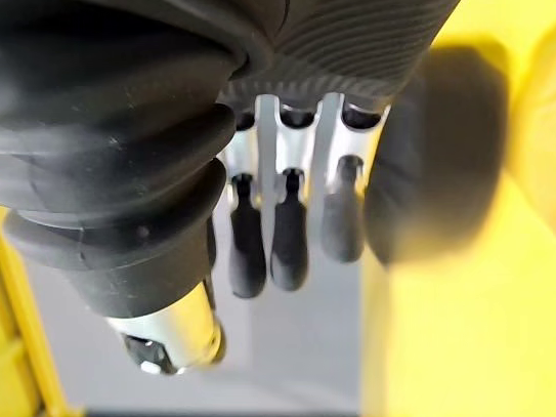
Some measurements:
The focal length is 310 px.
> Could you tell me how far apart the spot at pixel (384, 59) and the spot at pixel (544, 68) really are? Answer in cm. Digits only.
4
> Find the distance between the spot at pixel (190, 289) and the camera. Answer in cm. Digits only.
8
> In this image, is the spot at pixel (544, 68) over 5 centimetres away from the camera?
yes
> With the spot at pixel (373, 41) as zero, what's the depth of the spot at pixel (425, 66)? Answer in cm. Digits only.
7
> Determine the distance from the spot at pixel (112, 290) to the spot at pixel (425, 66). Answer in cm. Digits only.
15
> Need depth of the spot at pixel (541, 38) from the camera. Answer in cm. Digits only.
8
